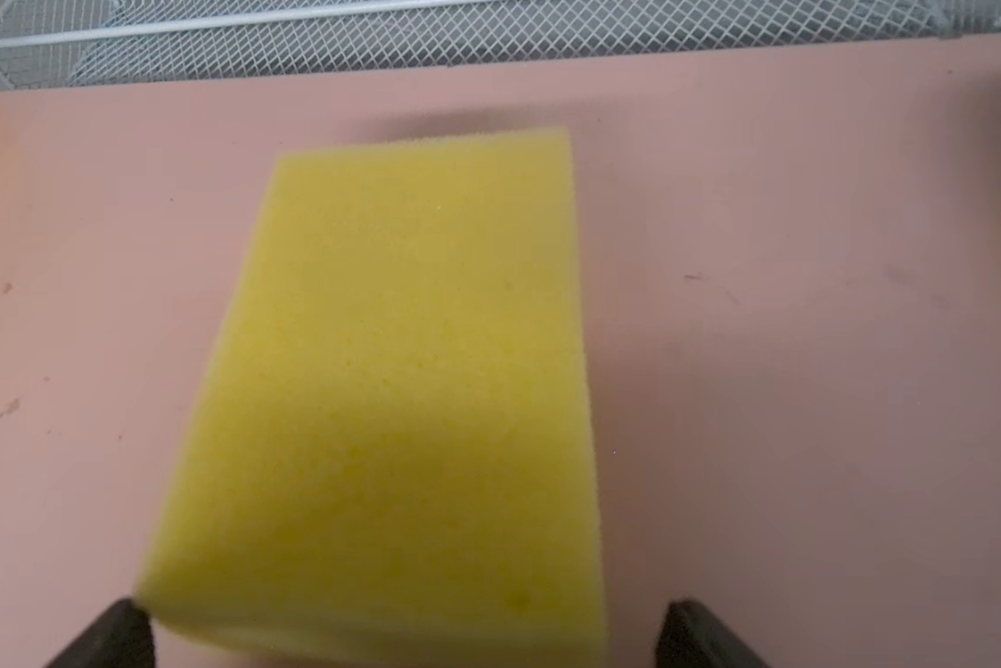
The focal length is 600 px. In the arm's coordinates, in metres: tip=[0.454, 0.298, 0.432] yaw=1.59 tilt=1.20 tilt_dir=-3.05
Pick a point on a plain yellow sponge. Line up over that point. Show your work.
Plain yellow sponge: pixel (388, 398)
Spot straight below the gripper: (419, 626)
Offset right in the image ~ -0.002 m
Offset up in the image ~ 0.027 m
Image right, in the arm's axes = (cos(yaw), sin(yaw)) = (cos(1.59), sin(1.59)) = (-0.019, 1.000)
Image up, in the arm's axes = (-sin(yaw), cos(yaw)) = (-1.000, -0.019)
Move = offset right * image right + offset up * image up = -0.002 * (-0.019, 1.000) + 0.027 * (-1.000, -0.019) = (-0.027, -0.003) m
Goal = tip + move = (0.454, 0.298) + (-0.027, -0.003) = (0.427, 0.295) m
Distance to move = sqrt((-0.027)**2 + (-0.003)**2) = 0.027 m
Already lined up (within 0.02 m)? 0.027 >= 0.02, so no
